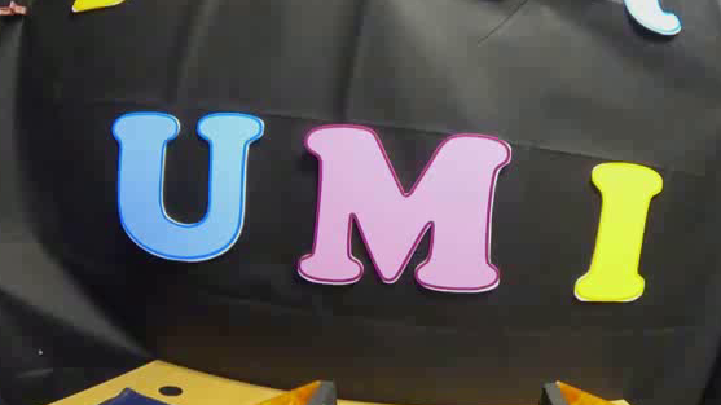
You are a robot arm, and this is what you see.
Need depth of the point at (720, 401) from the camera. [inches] 24.1 inches
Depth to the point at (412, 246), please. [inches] 26.7 inches
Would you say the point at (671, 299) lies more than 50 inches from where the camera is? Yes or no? no
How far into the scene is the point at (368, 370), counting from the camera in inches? 28.6 inches
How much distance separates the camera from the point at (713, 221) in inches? 25.8 inches
